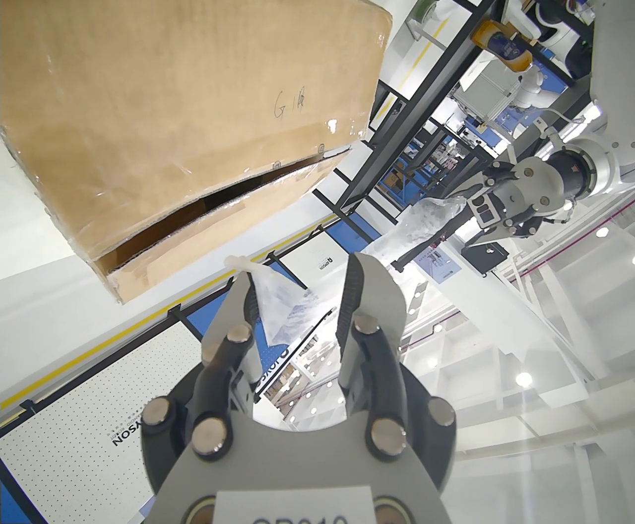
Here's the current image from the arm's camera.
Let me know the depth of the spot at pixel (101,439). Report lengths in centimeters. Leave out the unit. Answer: 146.9
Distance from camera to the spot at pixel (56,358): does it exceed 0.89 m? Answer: Yes
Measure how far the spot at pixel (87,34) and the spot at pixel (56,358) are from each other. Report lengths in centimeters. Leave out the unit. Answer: 214.0
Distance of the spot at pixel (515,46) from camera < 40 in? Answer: Yes
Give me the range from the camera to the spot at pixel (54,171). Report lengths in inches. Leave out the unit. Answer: 3.5
